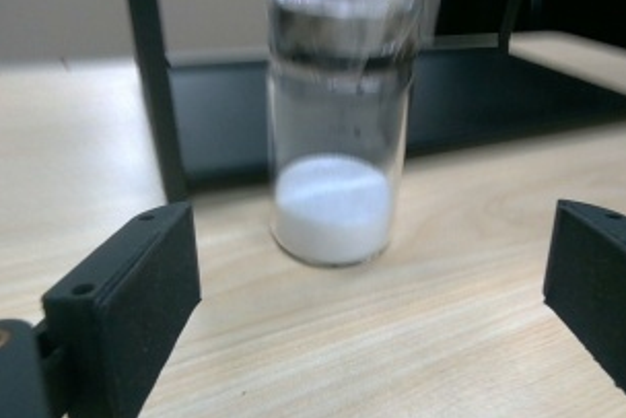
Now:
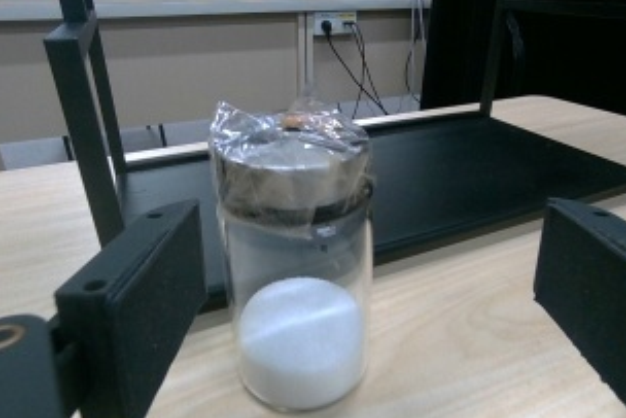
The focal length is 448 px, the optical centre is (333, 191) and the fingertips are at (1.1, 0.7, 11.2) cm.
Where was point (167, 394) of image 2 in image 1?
[207, 249]
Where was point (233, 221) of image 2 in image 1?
[288, 73]
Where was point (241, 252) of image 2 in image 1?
[288, 109]
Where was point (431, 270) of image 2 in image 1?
[451, 168]
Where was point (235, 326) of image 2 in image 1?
[273, 188]
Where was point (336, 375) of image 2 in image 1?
[366, 236]
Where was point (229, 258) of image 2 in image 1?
[273, 126]
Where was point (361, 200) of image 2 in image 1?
[405, 58]
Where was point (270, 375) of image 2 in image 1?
[304, 231]
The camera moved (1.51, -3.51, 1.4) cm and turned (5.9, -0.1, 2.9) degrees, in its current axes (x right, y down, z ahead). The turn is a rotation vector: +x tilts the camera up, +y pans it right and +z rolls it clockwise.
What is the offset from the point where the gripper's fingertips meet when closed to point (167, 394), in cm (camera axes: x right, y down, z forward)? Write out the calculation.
Same point in image 1: (207, 249)
Lens distortion: small
Corrected for the turn = (207, 249) rotated by (-5.9, 0.1, -2.9) degrees = (210, 303)
Shift in y = 303 − 394 = -91 px
Pixels from centre = 303 − 191 = 112 px
Depth = (focal length × move down − pixels from centre × move ahead) ÷ shift = (448 × (-3.51) − 112 × 1.4) ÷ (-91) = (-1572.48 − 156.8) ÷ (-91) = -1729.28 ÷ (-91) = 19.0 cm
Right of the camera = (x − centre x) × depth ÷ focal length = (167 − 333) × 19.0 ÷ 448 = -7.0 cm
Down from the camera = (y − centre y) × depth ÷ focal length = (394 − 191) × 19.0 ÷ 448 = 8.6 cm
From the fingertips = (right, down, depth) − fingertips = (-7.0, 8.6, 19.0) − (1.1, 0.7, 11.2) = (-8.1, 7.9, 7.8) cm
Between the fingers? no
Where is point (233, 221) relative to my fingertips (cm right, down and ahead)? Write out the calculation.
Same point in image 1: (288, 73)
Lens distortion: small
Corrected for the turn = (288, 73) rotated by (-5.9, 0.1, -2.9) degrees = (285, 124)
Shift in y = 124 − 221 = -97 px
Pixels from centre = 124 − 191 = -67 px
Depth = (focal length × move down − pixels from centre × move ahead) ÷ shift = (448 × (-3.51) − (-67) × 1.4) ÷ (-97) = (-1572.48 − (-93.8)) ÷ (-97) = -1478.68 ÷ (-97) = 15.2 cm
Right of the camera = (x − centre x) × depth ÷ focal length = (233 − 333) × 15.2 ÷ 448 = -3.4 cm
Down from the camera = (y − centre y) × depth ÷ focal length = (221 − 191) × 15.2 ÷ 448 = 1.0 cm
From the fingertips = (right, down, depth) − fingertips = (-3.4, 1.0, 15.2) − (1.1, 0.7, 11.2) = (-4.5, 0.3, 4.0) cm
Between the fingers? no
